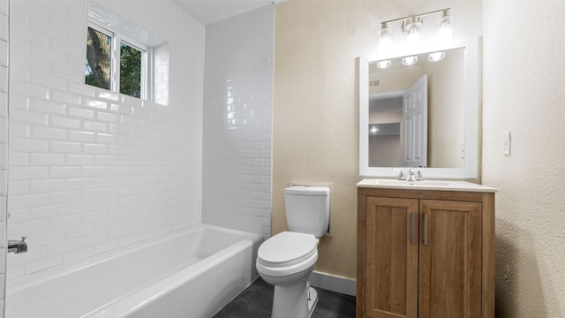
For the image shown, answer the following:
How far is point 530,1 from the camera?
1135 mm

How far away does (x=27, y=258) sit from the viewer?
139cm

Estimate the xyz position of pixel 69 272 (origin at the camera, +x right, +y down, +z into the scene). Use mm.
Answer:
(-1279, 681, 1454)

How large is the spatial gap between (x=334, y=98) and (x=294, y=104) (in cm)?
36

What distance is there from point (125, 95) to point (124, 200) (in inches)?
32.1

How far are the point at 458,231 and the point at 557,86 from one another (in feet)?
2.54

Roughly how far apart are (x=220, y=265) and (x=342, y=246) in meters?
0.98

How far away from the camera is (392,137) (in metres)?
1.88

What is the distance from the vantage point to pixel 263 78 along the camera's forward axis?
91.7 inches

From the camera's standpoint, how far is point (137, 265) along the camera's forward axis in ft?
6.07

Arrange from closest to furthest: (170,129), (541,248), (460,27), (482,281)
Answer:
(541,248) → (482,281) → (460,27) → (170,129)

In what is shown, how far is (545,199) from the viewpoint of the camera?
40.7 inches

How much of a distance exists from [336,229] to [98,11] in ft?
8.21

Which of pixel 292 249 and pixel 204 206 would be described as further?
pixel 204 206

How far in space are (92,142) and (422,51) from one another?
2443mm

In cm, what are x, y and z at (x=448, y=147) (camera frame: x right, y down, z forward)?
(118, -9, 173)

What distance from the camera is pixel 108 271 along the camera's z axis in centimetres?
166

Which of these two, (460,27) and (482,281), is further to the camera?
(460,27)

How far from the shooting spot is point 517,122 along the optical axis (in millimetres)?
1237

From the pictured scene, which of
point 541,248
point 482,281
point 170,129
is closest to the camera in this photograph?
point 541,248

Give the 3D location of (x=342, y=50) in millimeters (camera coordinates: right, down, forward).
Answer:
(495, -898, 2014)

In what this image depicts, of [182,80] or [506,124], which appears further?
[182,80]

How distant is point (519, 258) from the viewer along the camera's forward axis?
4.08 ft
